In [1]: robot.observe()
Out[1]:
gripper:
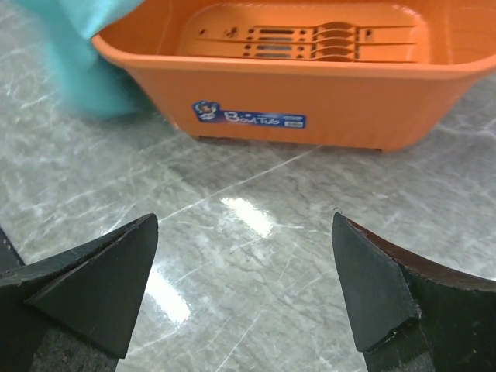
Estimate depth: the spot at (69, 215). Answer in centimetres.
approx. 39.4 centimetres
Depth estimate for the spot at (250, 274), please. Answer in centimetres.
approx. 34.0 centimetres
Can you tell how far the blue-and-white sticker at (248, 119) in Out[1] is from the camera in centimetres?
approx. 32.5 centimetres
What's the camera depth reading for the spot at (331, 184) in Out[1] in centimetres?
approx. 36.9 centimetres
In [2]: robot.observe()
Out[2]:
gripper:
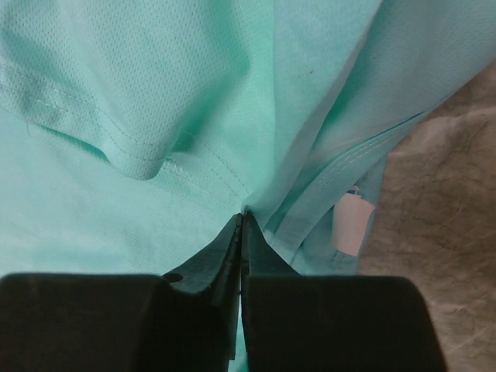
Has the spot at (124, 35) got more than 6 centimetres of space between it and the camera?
yep
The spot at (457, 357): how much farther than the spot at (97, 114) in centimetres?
approx. 5.2 centimetres
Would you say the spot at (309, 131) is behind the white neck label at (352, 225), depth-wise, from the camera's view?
nope
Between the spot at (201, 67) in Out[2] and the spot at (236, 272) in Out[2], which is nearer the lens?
the spot at (236, 272) in Out[2]
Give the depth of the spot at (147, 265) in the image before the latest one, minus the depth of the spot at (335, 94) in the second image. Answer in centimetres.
3.8 centimetres
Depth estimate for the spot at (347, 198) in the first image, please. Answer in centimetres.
approx. 36.1 centimetres
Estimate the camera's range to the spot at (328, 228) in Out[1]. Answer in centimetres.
approx. 34.9 centimetres
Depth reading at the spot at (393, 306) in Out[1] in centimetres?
approx. 8.3 centimetres
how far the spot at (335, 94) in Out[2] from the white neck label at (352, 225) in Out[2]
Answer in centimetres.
approx. 6.3 centimetres
